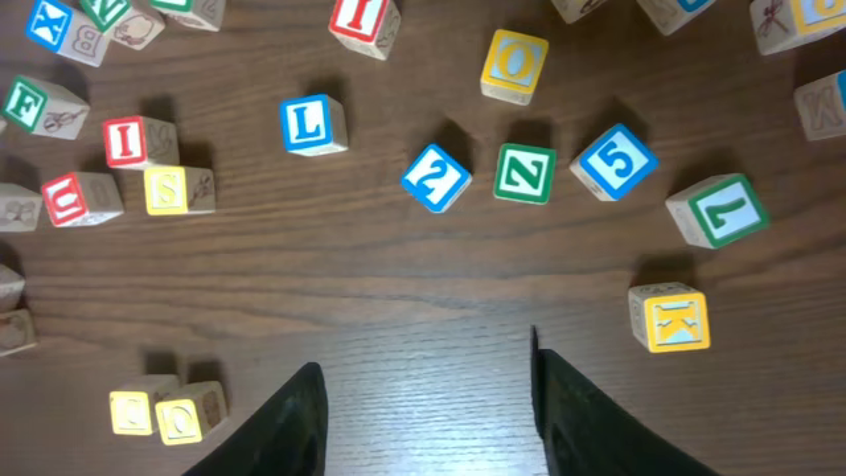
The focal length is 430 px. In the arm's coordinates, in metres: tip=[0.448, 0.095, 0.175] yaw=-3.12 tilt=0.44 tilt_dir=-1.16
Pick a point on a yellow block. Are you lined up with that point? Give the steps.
Yellow block: at (165, 189)
Spot straight below the gripper: (470, 285)
Offset right in the picture ~ -0.193 m
Offset up in the picture ~ 0.060 m
Picture right, in the arm's axes = (cos(yaw), sin(yaw)) = (cos(-3.12), sin(-3.12)) = (-1.000, -0.022)
Picture up, in the arm's axes = (-sin(yaw), cos(yaw)) = (0.022, -1.000)
Move = offset right * picture right + offset up * picture up = -0.193 * (-1.000, -0.022) + 0.060 * (0.022, -1.000) = (0.194, -0.056) m
Goal = tip + move = (0.448, 0.095) + (0.194, -0.056) = (0.642, 0.039) m
Length of the move = sqrt(0.194**2 + (-0.056)**2) = 0.202 m
Lined up (within 0.02 m)? 0.202 >= 0.02, so no
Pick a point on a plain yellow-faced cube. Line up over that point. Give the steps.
Plain yellow-faced cube: at (192, 411)
Spot straight below the gripper: (470, 285)
Offset right in the picture ~ -0.181 m
Offset up in the picture ~ -0.086 m
Picture right, in the arm's axes = (cos(yaw), sin(yaw)) = (cos(-3.12), sin(-3.12)) = (-1.000, -0.022)
Picture up, in the arm's axes = (-sin(yaw), cos(yaw)) = (0.022, -1.000)
Move = offset right * picture right + offset up * picture up = -0.181 * (-1.000, -0.022) + (-0.086) * (0.022, -1.000) = (0.179, 0.090) m
Goal = tip + move = (0.448, 0.095) + (0.179, 0.090) = (0.627, 0.185) m
Length of the move = sqrt(0.179**2 + 0.090**2) = 0.200 m
Lined up before moving (within 0.02 m)? 0.200 >= 0.02, so no
